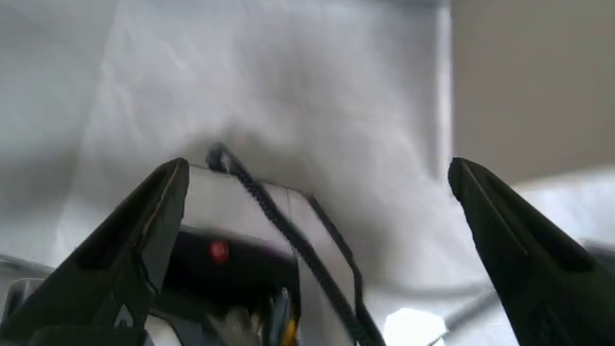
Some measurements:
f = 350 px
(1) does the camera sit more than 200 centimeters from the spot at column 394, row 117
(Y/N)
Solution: N.
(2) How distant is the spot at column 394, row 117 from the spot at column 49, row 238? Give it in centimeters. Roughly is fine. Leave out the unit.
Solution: 95
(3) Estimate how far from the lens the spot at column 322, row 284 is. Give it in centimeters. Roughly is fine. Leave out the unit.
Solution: 51
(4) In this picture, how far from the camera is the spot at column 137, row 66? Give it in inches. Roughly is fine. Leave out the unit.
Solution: 36
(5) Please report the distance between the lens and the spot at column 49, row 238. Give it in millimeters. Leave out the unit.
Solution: 896
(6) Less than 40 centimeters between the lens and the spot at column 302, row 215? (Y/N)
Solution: N.
